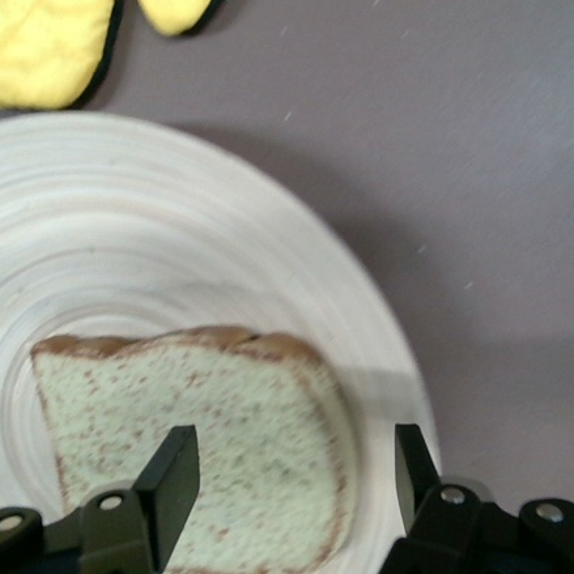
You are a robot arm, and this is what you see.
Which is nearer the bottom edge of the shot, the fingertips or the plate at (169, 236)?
the fingertips
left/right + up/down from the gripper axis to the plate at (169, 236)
left by 5.4cm / up by 6.5cm
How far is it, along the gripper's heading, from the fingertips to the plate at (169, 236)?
5.1cm
